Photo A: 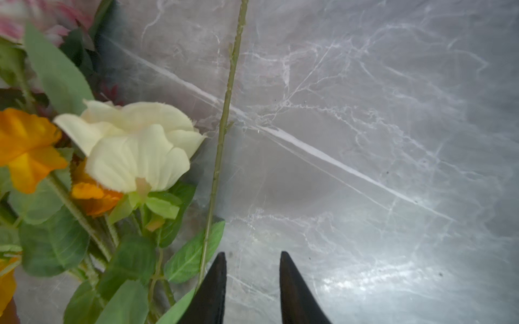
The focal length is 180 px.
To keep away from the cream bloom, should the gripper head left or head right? Right
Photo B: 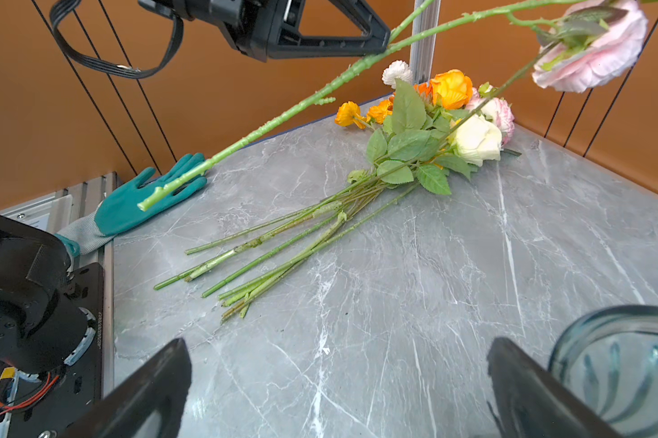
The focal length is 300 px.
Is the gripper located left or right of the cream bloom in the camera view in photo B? Left
